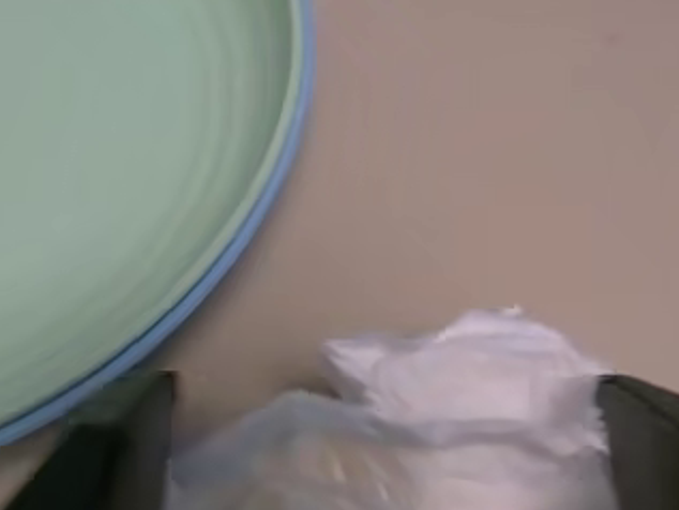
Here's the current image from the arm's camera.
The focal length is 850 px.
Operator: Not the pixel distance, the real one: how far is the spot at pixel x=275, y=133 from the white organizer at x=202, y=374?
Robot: White organizer not found
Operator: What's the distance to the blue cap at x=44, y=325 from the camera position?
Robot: Not in this picture
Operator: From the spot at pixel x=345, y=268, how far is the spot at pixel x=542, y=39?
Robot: 82 millimetres
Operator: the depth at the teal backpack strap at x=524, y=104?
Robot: No teal backpack strap in this image
